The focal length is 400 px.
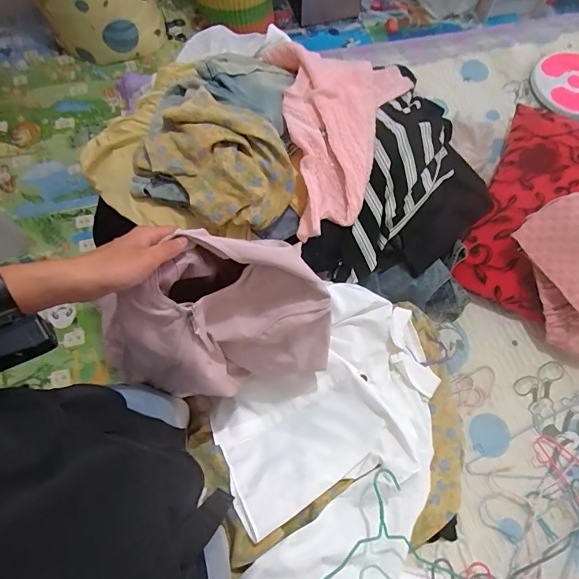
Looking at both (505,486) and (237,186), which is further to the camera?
(505,486)

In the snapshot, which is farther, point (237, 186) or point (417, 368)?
point (417, 368)

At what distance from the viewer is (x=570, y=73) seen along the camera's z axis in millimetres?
1182

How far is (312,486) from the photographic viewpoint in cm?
70.6

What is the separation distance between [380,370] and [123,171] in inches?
25.41

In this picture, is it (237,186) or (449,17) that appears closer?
(237,186)

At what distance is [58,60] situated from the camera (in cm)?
188.9

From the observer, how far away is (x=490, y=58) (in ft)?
4.026

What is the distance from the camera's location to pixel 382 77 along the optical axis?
0.895 meters

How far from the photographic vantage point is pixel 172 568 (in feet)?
1.149

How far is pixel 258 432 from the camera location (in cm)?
78.4

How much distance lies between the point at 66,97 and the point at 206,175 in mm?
1473

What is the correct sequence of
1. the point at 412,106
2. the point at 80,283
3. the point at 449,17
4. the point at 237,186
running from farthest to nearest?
the point at 449,17 → the point at 412,106 → the point at 237,186 → the point at 80,283

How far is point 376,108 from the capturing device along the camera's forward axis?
2.827 ft

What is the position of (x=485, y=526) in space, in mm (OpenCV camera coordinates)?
(399, 483, 790)

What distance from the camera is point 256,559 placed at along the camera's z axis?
2.282 ft

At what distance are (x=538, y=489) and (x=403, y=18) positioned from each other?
1.988 metres

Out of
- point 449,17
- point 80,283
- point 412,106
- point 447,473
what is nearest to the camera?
point 80,283

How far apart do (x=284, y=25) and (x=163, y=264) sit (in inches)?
70.81

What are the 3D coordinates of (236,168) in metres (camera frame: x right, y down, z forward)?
(-0.088, -0.206, 0.702)

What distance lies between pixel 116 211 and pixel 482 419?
0.882 meters

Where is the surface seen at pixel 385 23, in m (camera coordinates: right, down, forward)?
(0.442, -1.210, 1.848)

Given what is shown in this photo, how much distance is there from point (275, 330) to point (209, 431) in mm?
290
